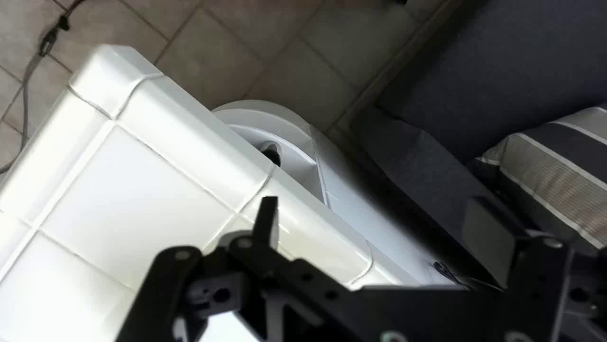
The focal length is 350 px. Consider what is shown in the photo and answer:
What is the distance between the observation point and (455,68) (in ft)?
2.48

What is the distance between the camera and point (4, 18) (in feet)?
3.84

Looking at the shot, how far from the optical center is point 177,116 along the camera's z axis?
34.6 centimetres

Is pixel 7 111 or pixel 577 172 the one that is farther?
pixel 7 111

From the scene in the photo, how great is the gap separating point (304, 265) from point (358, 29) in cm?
115.0

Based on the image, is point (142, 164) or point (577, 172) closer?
point (142, 164)

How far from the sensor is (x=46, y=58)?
1206 millimetres

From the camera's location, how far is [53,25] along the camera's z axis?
1.18 m

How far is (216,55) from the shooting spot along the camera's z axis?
1.15 m

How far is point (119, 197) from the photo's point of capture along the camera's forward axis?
14.59 inches

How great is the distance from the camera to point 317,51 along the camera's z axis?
1142mm

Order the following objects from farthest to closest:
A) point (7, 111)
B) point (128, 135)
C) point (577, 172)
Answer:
point (7, 111) > point (577, 172) > point (128, 135)

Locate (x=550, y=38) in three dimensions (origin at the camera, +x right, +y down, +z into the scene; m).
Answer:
(0.497, -0.273, 0.708)

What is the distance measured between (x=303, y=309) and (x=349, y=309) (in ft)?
0.04

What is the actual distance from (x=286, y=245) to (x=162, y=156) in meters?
0.16

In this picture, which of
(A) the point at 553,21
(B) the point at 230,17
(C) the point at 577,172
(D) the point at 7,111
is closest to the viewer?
(C) the point at 577,172

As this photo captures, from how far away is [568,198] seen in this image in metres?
0.64

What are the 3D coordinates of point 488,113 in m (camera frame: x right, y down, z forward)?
(0.407, -0.132, 0.777)

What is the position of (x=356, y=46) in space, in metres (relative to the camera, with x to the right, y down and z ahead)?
(0.164, -0.412, 1.136)

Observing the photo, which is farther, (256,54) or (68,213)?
(256,54)

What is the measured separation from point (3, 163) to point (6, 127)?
14.4cm

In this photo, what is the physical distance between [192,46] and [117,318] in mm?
952

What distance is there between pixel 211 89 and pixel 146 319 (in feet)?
3.87
